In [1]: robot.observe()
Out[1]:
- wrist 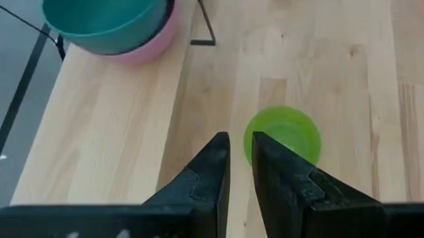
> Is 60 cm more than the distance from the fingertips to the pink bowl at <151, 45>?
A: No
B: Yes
B
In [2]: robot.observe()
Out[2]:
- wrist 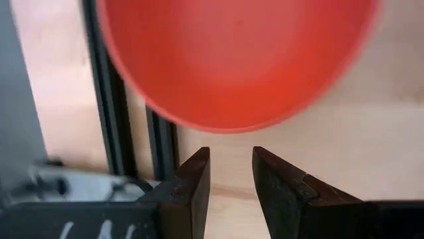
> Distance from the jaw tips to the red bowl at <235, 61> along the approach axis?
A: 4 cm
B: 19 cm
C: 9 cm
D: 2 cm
C
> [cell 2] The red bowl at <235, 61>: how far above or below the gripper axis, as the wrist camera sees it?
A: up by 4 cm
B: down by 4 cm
A
